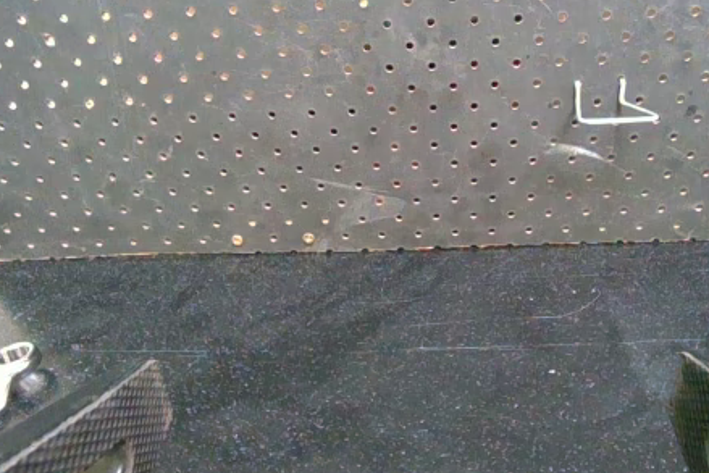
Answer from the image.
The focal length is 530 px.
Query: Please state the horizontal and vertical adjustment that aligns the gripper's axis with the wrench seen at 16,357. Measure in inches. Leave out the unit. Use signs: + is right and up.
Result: (-9.1, -5.5)
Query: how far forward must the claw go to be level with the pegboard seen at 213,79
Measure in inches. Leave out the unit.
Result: 9.8
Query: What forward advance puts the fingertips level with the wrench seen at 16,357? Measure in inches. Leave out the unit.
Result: 5.4
